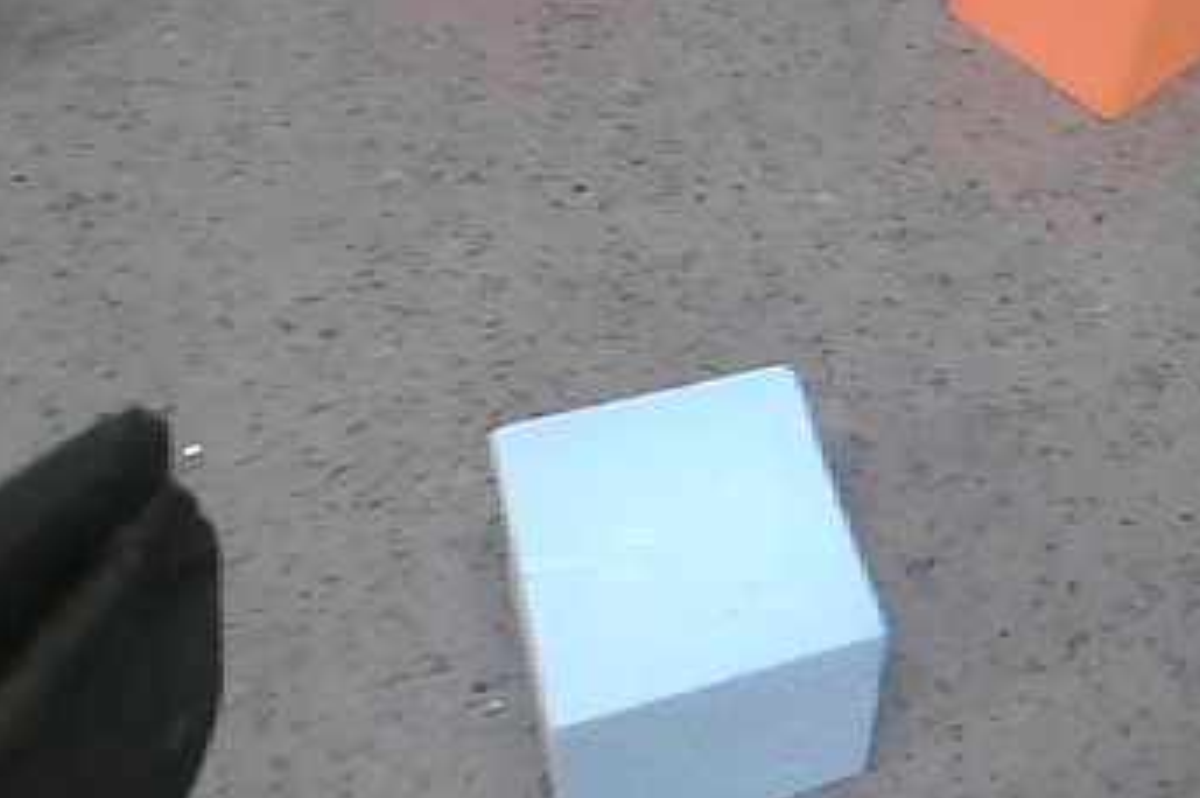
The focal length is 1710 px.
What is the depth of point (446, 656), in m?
0.353
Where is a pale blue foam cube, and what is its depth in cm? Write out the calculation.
Pixel: (708, 631)
Endpoints: (528, 645), (863, 571)
Span in the image = sqrt((863 - 528)^2 + (645 - 571)^2) = 343 px
Real span ≈ 5.9 cm
Distance from the camera = focal length * real span / span in the image = 1710 * 5.9 / 343 = 29.4 cm
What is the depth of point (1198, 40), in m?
0.469
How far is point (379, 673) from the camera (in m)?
0.351
